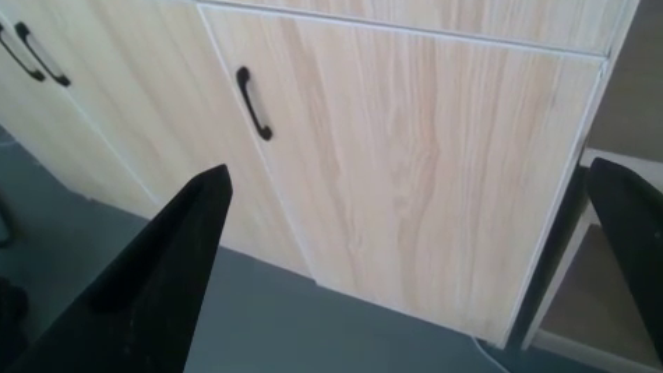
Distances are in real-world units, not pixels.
From the spot at pixel (359, 59) to the spot at pixel (571, 171) it is 26 centimeters.
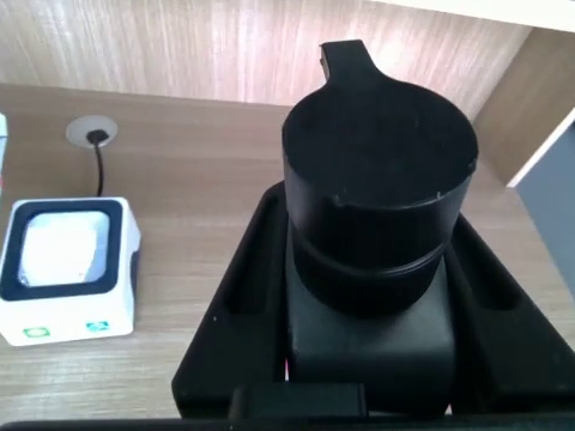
From the spot at pixel (284, 101) to the spot at pixel (221, 263) it is 27 centimeters.
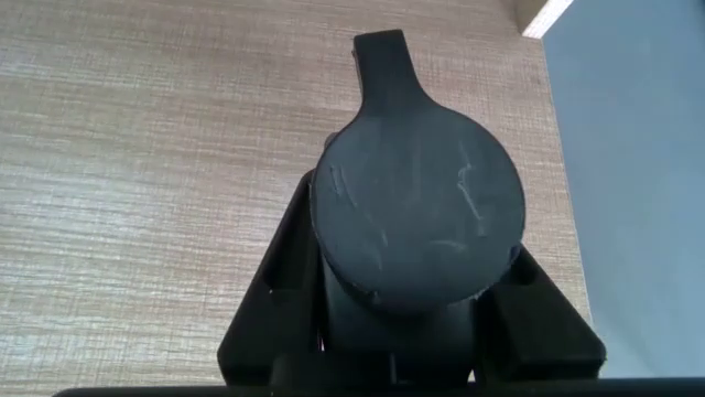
From the spot at pixel (466, 106) to the spot at pixel (238, 281) it is 17 centimeters.
